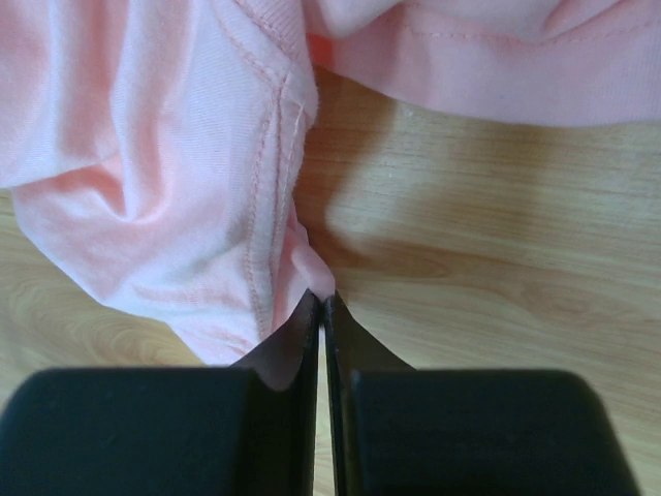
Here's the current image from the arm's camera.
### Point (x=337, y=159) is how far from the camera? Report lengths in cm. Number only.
13.4

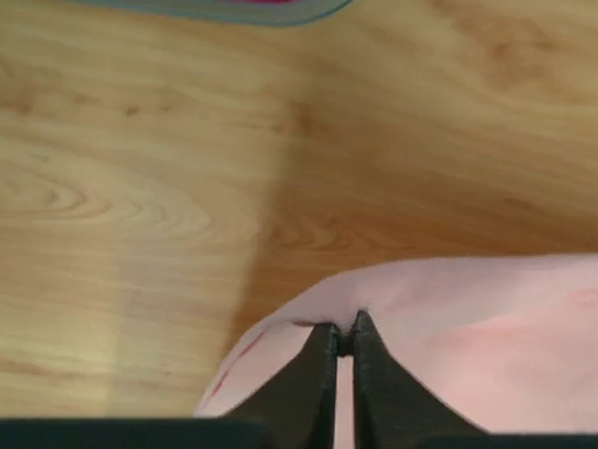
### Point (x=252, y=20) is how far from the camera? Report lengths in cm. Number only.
30.4

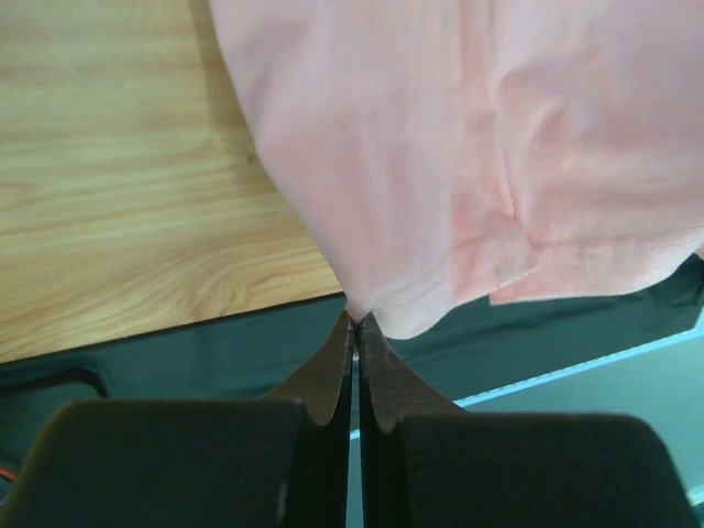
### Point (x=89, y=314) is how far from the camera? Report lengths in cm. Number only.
19.7

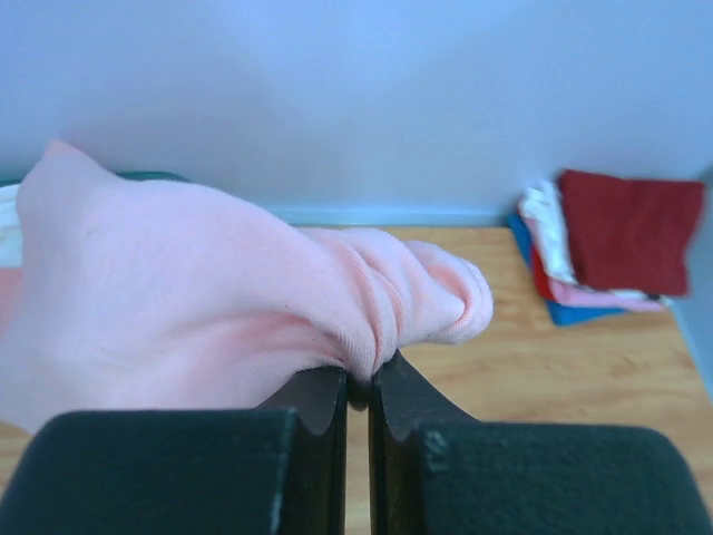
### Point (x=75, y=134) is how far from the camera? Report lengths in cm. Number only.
51.2

